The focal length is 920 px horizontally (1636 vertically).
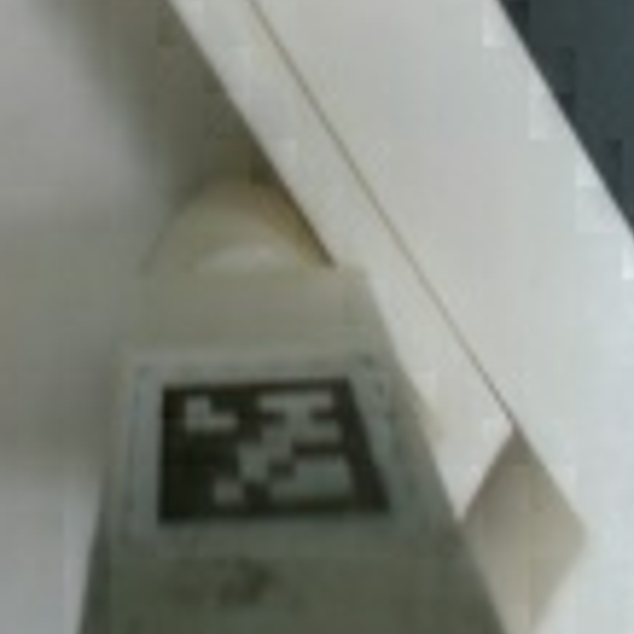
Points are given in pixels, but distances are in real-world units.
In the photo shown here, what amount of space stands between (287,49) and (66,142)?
4.2cm

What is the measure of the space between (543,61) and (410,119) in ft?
0.132

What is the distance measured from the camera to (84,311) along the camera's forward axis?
14.3 centimetres

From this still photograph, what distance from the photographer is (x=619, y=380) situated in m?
0.128

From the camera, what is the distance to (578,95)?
15.2 centimetres

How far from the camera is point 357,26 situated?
0.117 meters

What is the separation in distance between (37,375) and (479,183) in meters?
0.071

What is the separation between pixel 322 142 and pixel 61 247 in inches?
1.84

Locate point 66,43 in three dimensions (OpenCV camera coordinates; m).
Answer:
(-0.038, -0.024, 0.137)

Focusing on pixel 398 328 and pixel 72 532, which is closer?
pixel 398 328

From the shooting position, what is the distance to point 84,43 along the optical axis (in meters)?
0.137

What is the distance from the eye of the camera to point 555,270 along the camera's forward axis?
125 millimetres

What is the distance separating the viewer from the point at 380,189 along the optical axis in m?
0.121

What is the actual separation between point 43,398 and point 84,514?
0.042 feet

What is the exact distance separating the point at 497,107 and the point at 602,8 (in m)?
0.039

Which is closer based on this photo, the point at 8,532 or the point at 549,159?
the point at 549,159

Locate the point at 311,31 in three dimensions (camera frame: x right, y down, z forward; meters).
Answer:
(-0.001, -0.020, 0.116)

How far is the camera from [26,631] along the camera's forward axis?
149mm

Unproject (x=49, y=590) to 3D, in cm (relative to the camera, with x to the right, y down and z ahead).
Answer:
(-4.4, 2.6, 14.9)

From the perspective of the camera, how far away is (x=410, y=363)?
0.416 feet

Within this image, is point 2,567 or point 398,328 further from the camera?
point 2,567
